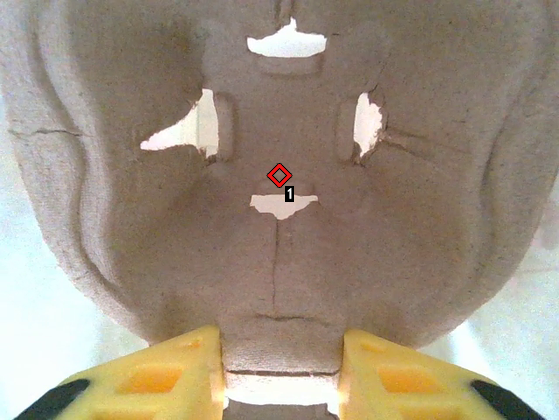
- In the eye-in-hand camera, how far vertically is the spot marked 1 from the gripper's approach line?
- Go 1.5 inches up.
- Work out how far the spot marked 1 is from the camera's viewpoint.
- It's roughly 4.0 inches from the lens.
